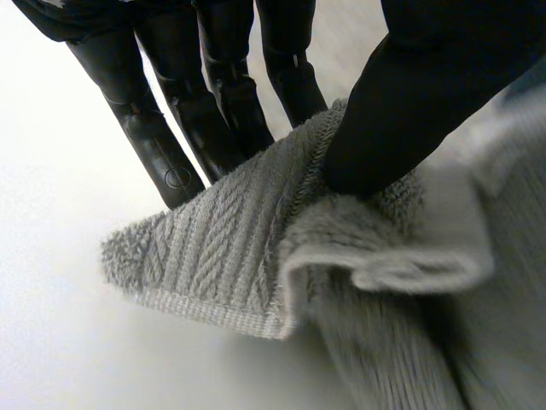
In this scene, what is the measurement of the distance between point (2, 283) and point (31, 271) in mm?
33

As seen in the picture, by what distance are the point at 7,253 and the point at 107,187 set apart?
0.471 feet

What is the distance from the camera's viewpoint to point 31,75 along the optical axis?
0.479 meters

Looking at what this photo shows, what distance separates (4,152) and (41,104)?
8.3cm

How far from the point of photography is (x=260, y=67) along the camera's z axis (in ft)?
1.707

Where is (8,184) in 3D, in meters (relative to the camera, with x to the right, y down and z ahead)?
(-0.351, -0.032, 0.440)

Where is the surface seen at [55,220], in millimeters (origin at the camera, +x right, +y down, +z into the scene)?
(-287, 17, 435)

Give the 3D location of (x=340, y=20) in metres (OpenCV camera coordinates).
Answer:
(0.095, -0.264, 0.470)

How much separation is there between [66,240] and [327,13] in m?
0.471

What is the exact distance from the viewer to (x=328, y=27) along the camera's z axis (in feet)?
1.562

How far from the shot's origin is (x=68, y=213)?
1.443 ft

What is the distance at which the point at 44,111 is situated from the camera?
471 mm

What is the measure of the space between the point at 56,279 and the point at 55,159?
6.48 inches

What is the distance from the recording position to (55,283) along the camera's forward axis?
414 millimetres

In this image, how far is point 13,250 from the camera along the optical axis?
41.9 cm

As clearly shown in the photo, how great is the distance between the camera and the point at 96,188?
454 millimetres

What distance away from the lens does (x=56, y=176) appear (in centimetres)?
45.1
